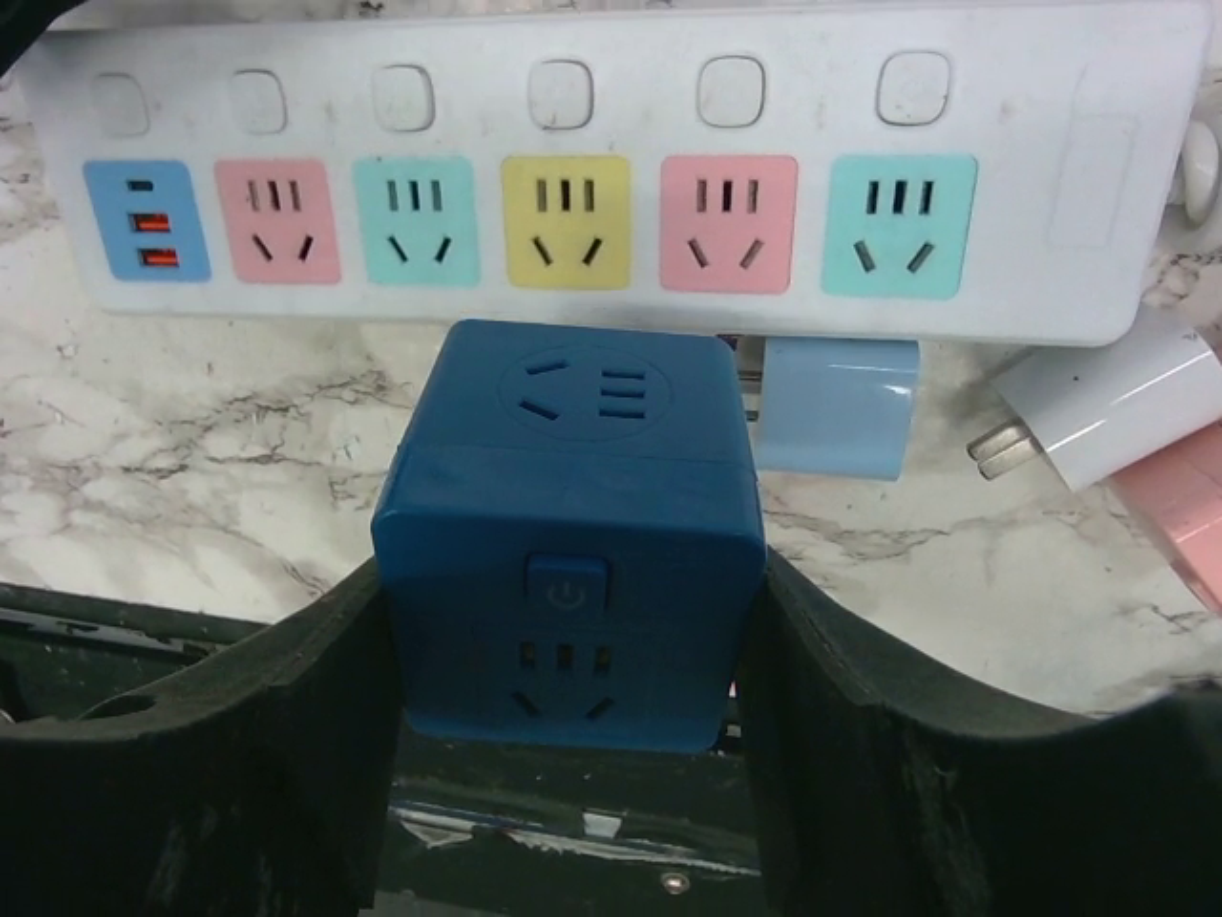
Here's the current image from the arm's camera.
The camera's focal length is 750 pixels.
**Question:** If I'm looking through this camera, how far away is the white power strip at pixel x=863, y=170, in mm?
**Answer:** 181 millimeters

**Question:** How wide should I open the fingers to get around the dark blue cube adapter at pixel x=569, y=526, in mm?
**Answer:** 59 millimeters

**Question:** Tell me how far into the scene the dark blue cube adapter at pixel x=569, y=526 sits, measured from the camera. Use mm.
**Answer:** 111 millimeters

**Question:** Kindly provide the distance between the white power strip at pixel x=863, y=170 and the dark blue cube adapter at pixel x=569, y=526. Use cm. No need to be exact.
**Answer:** 13 centimeters

